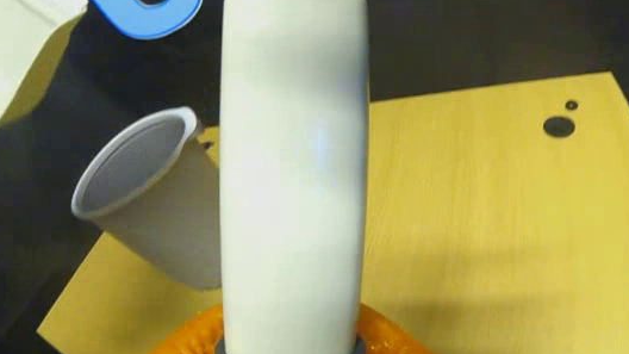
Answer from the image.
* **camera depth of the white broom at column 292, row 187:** 3.4 in
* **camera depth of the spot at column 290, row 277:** 3.5 in
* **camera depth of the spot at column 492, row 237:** 18.0 in
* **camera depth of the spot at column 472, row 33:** 22.1 in
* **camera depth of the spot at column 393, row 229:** 20.8 in
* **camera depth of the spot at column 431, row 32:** 22.7 in
